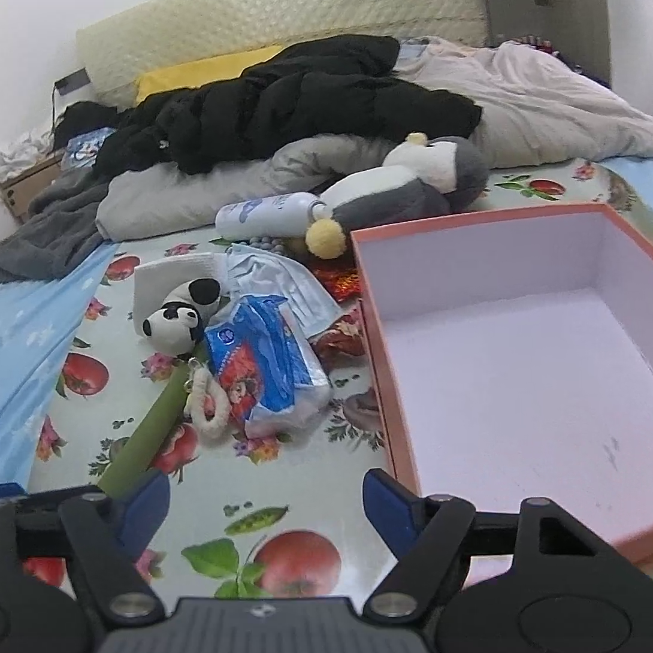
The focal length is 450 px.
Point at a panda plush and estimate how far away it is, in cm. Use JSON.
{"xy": [175, 328], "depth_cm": 47.7}
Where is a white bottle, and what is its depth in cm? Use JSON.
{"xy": [282, 214], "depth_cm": 54.2}
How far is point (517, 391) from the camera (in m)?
0.381
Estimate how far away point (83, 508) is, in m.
0.092
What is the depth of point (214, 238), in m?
0.734
